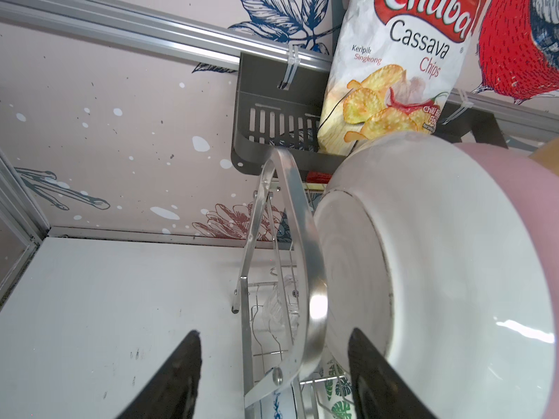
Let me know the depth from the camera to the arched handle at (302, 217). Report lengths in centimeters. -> 14.7 centimeters
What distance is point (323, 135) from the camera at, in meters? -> 0.300 meters
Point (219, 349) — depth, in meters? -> 0.449 meters
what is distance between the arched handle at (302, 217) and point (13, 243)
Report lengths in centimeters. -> 65.6 centimeters
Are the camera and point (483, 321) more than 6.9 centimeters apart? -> Yes
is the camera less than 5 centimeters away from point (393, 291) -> No
